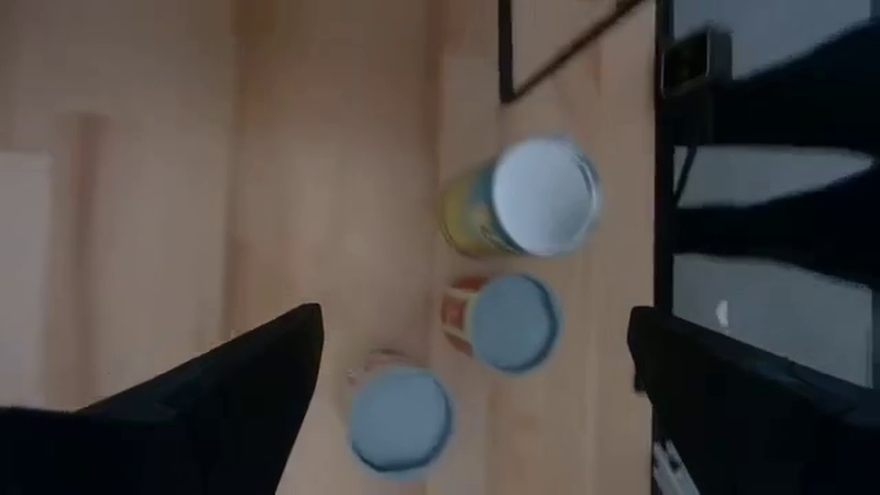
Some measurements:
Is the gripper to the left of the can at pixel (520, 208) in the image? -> Yes.
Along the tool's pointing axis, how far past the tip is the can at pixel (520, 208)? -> 135 millimetres.
